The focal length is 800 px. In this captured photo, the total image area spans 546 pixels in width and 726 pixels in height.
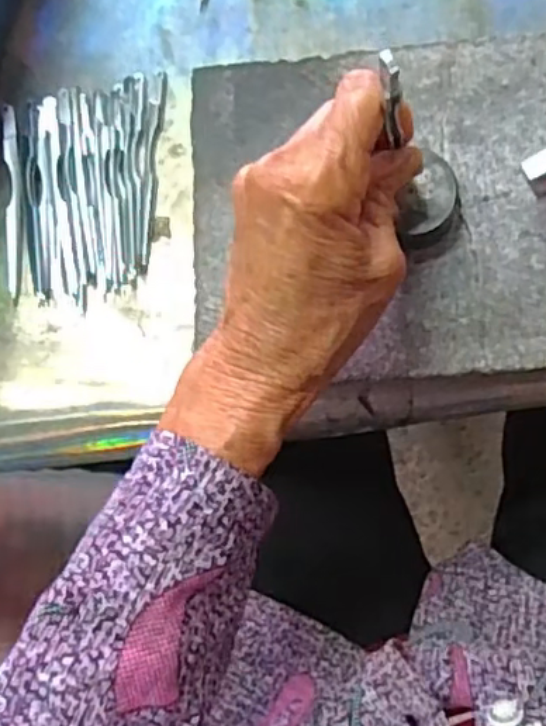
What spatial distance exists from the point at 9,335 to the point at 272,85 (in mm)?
190

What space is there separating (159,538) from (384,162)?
154 mm

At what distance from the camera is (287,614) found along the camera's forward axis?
16.00 inches

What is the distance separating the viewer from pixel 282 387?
10.97 inches

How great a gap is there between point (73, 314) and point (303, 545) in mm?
203

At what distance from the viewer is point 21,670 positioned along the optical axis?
0.263 m

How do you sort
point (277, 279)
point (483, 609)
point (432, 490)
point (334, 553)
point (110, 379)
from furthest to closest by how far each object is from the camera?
point (432, 490)
point (334, 553)
point (110, 379)
point (483, 609)
point (277, 279)

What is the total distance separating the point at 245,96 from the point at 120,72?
0.358 ft

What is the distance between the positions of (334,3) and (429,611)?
1.060 feet

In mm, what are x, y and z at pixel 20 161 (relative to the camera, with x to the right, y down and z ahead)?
(-134, -108, 443)

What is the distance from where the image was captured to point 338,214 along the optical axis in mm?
258

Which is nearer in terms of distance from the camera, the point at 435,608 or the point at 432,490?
the point at 435,608

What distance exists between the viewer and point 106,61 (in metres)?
0.450

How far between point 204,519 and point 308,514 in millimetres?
245

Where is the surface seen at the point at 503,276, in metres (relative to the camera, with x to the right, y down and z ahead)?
(0.100, -0.037, 0.339)

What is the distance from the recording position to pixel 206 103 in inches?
14.64

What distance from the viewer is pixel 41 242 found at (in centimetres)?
43.6

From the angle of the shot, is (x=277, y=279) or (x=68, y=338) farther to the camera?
(x=68, y=338)

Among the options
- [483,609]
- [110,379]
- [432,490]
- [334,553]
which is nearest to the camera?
[483,609]

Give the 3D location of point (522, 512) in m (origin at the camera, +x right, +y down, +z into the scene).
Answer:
(0.162, 0.097, 0.502)

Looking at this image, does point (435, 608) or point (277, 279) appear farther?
point (435, 608)

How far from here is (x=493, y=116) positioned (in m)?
0.352

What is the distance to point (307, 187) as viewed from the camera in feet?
0.835
